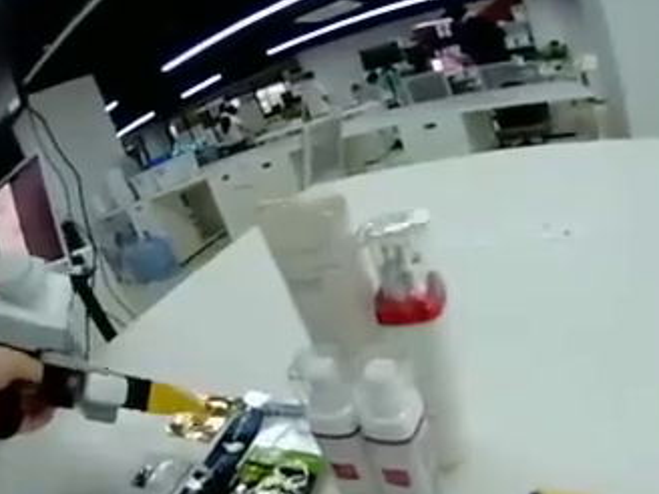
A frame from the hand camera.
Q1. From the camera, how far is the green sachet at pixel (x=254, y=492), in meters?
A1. 0.266

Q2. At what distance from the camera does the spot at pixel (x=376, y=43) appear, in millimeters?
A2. 5058

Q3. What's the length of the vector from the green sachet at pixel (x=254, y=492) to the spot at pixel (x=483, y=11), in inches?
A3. 230.8

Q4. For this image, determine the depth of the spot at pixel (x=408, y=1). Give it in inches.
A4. 184.7

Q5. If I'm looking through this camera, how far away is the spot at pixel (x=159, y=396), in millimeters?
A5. 283

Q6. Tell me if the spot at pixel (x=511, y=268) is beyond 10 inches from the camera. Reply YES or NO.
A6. YES

